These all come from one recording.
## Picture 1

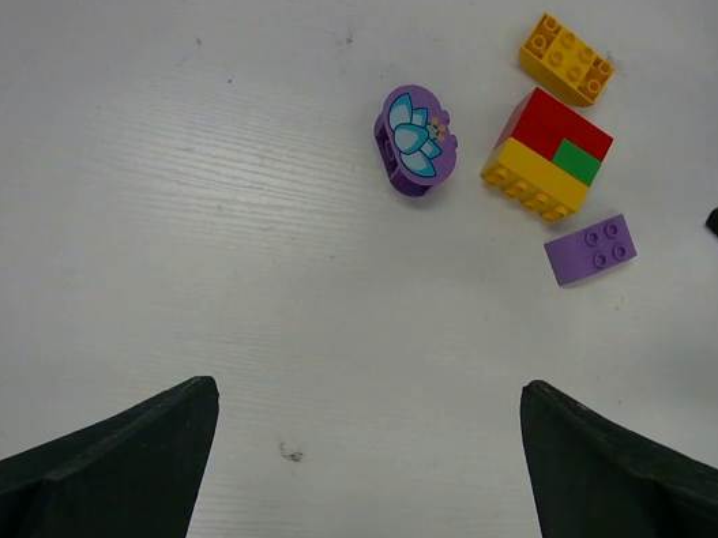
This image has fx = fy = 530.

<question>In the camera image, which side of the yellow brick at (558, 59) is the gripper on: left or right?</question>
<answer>left</answer>
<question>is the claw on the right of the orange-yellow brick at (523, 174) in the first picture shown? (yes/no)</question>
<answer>no</answer>
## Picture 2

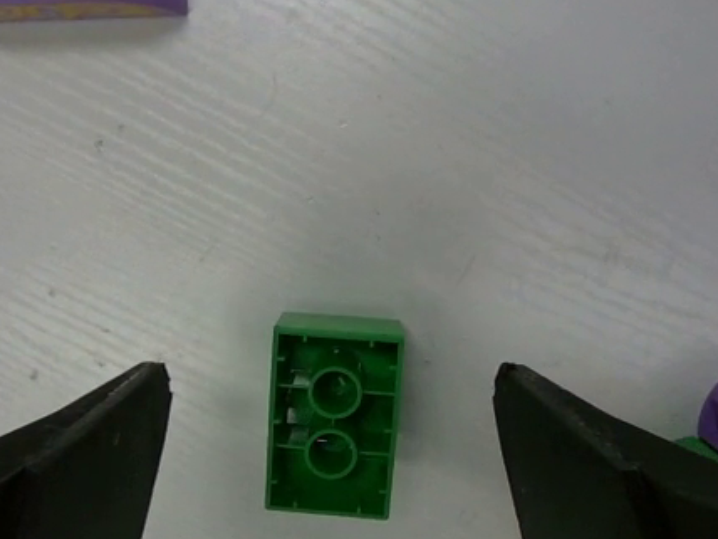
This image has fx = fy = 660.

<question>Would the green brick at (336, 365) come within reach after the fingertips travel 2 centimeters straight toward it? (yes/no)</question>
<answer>yes</answer>
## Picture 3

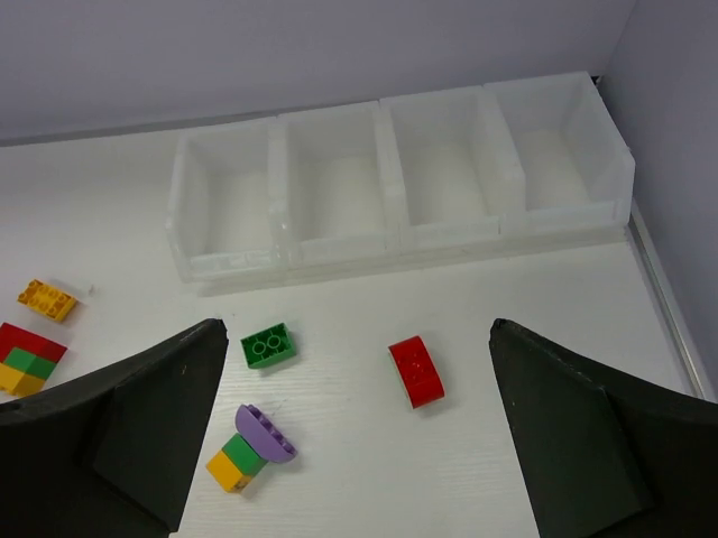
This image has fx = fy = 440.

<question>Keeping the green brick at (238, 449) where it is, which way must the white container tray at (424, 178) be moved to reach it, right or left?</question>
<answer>left</answer>
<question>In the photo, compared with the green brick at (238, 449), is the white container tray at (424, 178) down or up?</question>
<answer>up</answer>
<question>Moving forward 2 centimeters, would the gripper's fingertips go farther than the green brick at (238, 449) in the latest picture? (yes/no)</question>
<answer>no</answer>
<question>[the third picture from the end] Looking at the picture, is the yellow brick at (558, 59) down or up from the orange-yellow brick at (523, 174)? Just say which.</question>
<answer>up</answer>
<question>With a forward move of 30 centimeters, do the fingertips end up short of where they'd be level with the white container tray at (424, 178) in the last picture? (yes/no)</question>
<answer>yes</answer>
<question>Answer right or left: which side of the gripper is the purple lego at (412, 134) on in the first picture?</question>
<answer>right</answer>
